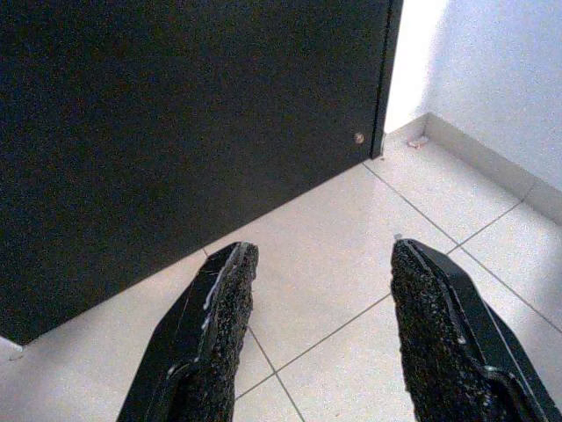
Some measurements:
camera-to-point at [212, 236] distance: 1040 mm
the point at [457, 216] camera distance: 1046 mm
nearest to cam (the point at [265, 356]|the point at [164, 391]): the point at [164, 391]
